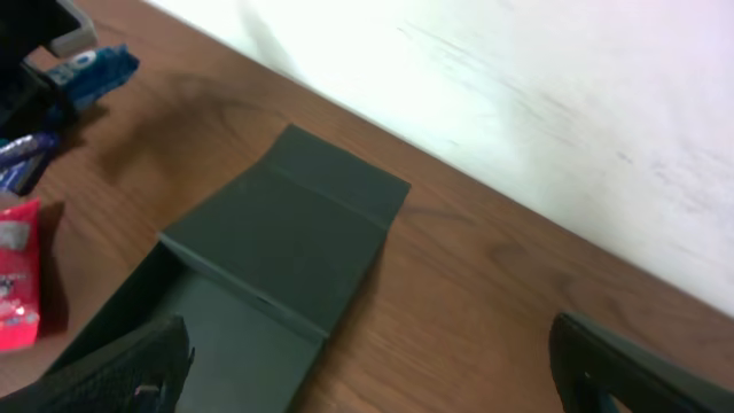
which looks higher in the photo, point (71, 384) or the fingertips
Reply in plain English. In the photo, the fingertips appear higher than point (71, 384).
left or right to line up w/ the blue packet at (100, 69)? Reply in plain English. To line up with the blue packet at (100, 69), the gripper must shift left.
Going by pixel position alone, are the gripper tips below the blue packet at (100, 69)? Yes.
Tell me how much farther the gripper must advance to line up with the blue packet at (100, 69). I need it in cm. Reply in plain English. Moving straight along its axis, the tool tip reaches the level of the blue packet at (100, 69) after 32.9cm.
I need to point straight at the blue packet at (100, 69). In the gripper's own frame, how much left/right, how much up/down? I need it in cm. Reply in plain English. The alignment correction needed for the blue packet at (100, 69) in the gripper's own frame is 27.3cm to the left and 4.0cm up.
